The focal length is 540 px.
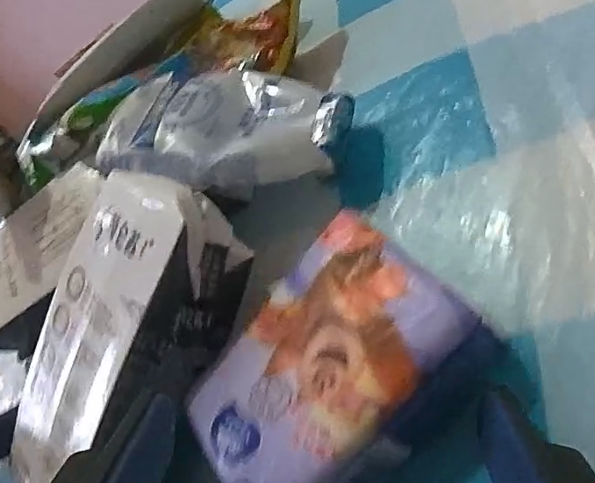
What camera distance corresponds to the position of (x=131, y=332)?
164 mm

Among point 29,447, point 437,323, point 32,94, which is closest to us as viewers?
point 437,323

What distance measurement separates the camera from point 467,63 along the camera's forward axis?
19.9 centimetres

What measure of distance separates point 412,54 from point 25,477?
238 mm

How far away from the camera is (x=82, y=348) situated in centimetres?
17.3

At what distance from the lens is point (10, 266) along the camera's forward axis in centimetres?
22.9

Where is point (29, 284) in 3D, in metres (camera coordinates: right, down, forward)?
(-0.120, 0.018, 0.220)

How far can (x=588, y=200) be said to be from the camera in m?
0.14

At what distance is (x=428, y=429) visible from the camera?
0.13m

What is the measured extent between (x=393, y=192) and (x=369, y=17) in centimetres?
11.7

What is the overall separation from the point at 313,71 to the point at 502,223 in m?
0.14

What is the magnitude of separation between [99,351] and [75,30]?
5.761ft

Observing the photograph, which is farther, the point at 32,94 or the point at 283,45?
the point at 32,94

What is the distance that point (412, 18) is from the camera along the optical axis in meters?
0.23

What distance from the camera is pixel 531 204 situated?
0.15 m

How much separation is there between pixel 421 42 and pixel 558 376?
0.16 meters

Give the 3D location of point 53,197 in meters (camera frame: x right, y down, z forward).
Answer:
(-0.115, -0.021, 0.237)

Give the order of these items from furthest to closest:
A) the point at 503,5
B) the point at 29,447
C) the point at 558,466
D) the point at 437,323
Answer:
the point at 503,5, the point at 29,447, the point at 437,323, the point at 558,466

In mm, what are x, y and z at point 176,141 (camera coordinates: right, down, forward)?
(-47, -39, 204)

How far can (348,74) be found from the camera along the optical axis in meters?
0.24

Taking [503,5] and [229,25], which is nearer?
[503,5]

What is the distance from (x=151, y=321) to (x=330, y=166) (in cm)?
8.3

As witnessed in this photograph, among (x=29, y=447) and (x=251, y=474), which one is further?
(x=29, y=447)
